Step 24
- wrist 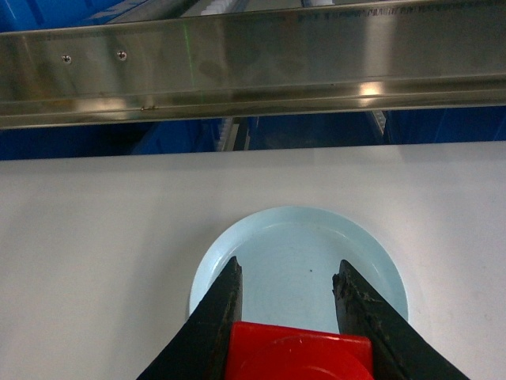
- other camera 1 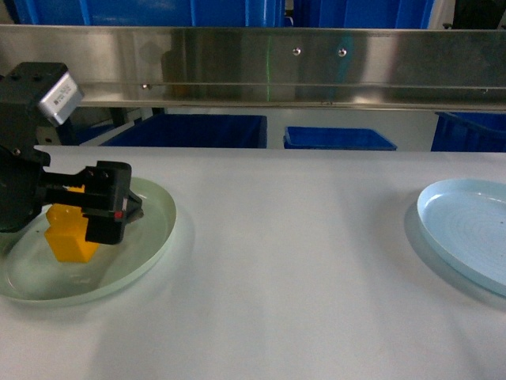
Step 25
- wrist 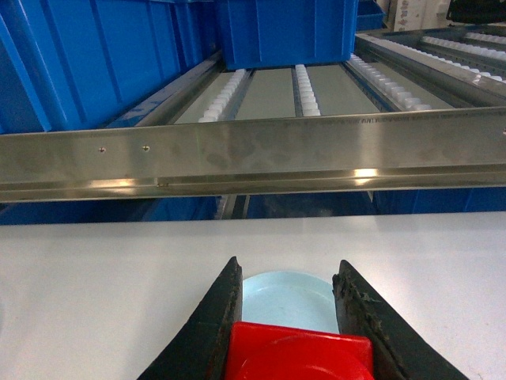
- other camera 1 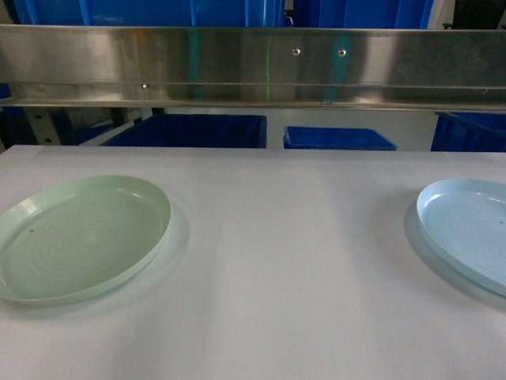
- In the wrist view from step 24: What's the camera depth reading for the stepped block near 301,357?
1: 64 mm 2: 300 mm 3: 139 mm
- 1: 64 mm
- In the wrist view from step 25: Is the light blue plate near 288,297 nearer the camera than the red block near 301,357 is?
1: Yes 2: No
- 2: No
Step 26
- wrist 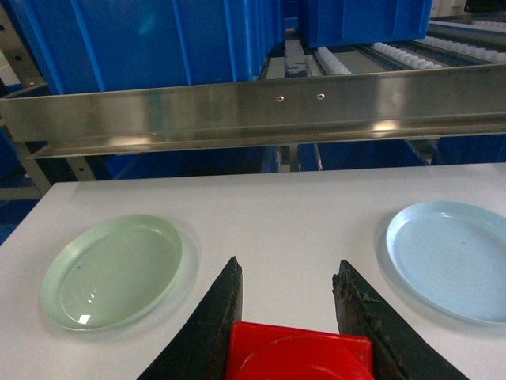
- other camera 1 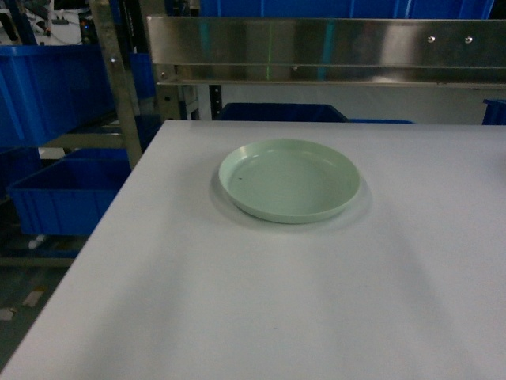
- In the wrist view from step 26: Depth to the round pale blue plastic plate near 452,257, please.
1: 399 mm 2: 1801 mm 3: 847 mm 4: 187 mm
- 1: 399 mm
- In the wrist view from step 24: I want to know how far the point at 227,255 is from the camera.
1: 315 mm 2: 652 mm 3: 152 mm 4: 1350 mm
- 1: 315 mm
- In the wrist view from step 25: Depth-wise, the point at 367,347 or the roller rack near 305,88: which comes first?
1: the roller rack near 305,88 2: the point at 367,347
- 2: the point at 367,347
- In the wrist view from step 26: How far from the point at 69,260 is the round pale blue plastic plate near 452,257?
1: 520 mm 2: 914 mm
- 1: 520 mm
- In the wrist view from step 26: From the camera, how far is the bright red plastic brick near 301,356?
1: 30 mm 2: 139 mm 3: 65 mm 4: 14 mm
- 3: 65 mm
